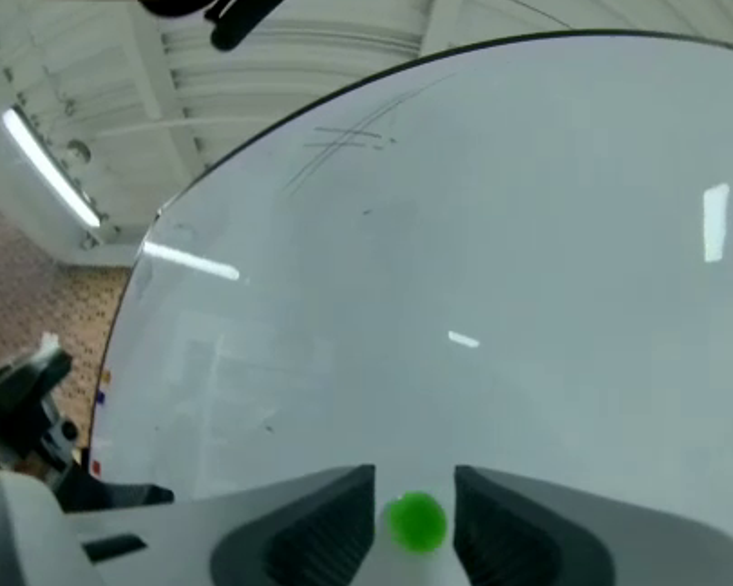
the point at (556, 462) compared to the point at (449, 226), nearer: the point at (556, 462)
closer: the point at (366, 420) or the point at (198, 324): the point at (366, 420)
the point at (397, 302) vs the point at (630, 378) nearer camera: the point at (630, 378)
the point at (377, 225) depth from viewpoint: 21 cm
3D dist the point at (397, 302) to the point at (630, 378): 13 cm
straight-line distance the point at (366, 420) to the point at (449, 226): 13 cm
